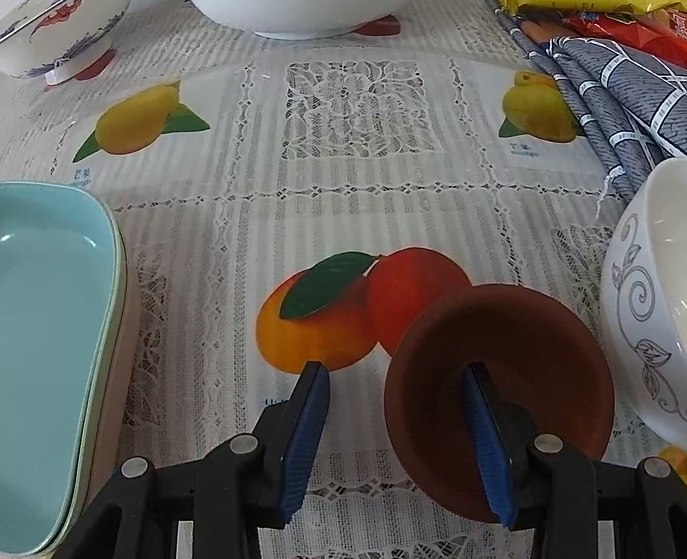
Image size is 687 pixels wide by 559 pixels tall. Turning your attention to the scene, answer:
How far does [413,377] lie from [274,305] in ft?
0.201

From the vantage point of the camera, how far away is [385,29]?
0.780ft

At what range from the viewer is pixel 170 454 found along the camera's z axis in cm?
11.5

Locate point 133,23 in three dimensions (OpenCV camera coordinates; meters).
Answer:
(-0.227, -0.256, 0.278)

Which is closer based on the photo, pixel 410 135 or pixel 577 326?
pixel 577 326

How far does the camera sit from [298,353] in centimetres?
13.2

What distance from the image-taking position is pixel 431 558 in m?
0.098

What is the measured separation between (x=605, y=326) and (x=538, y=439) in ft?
0.204

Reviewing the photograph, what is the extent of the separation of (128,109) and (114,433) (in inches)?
7.21

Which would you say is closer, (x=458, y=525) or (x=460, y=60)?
(x=458, y=525)

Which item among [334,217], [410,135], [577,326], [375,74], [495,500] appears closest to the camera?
[495,500]

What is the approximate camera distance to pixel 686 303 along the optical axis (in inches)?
5.07

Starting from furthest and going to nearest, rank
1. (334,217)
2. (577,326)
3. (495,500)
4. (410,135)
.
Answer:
(410,135)
(334,217)
(577,326)
(495,500)

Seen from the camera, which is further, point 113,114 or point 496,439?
point 113,114

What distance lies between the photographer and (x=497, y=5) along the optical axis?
265 mm

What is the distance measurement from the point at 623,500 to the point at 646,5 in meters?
0.355

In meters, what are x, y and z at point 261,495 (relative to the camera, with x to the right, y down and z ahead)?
(-0.019, 0.045, 0.069)

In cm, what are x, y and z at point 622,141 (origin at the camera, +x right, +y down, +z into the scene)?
(14.6, -7.5, 15.2)

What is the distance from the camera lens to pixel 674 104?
121 millimetres

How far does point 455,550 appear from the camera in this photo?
99 mm

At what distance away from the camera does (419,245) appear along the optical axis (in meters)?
0.151

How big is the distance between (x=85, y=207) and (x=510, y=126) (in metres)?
0.214

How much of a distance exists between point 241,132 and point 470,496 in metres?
0.188
